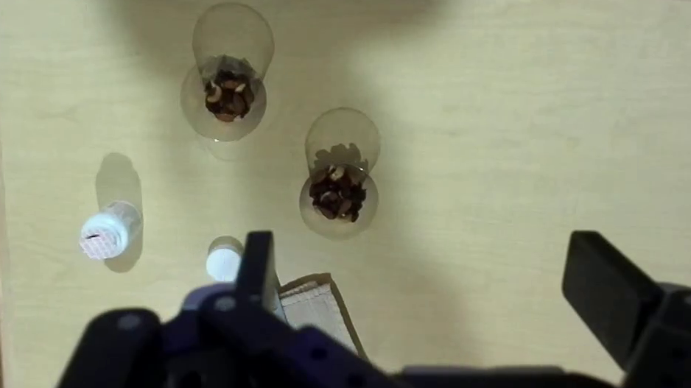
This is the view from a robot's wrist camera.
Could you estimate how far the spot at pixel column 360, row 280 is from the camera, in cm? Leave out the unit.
68.9
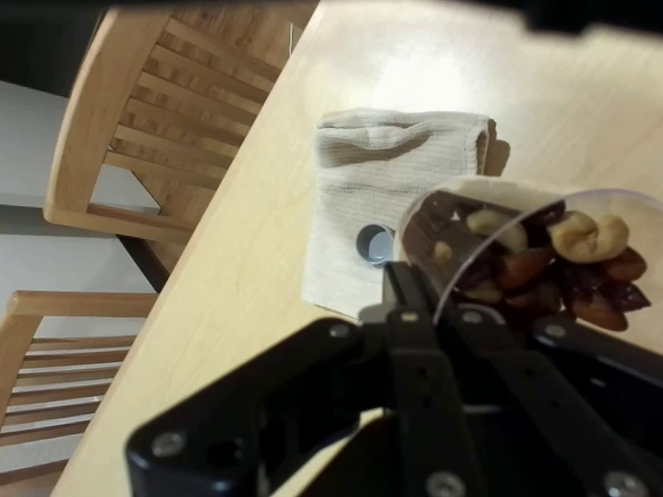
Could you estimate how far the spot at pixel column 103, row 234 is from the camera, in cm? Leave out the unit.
203.8
